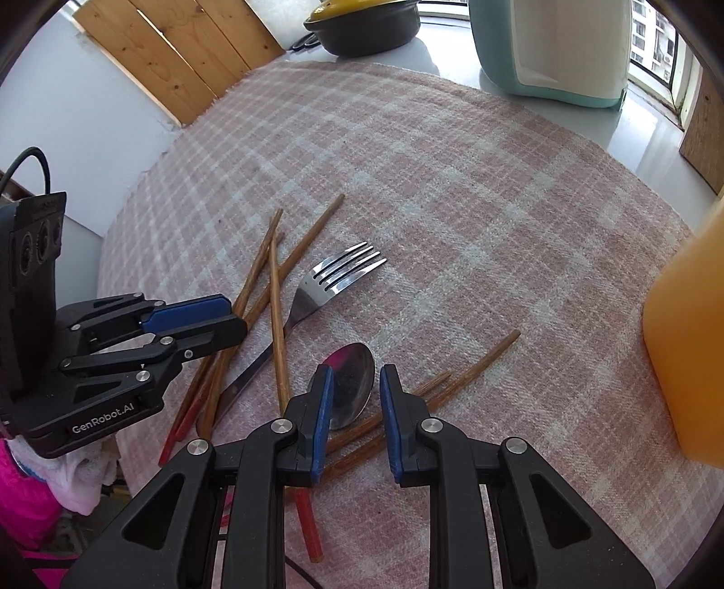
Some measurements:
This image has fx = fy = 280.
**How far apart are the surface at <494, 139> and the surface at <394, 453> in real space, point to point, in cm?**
roughly 20.0 centimeters

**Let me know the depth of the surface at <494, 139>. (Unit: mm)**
roughly 156 millimeters

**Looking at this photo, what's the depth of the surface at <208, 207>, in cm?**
roughly 24.4 centimeters

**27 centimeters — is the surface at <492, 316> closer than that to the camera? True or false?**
true

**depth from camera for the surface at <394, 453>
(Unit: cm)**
roughly 7.2 centimeters

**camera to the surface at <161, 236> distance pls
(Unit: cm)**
roughly 27.1 centimeters

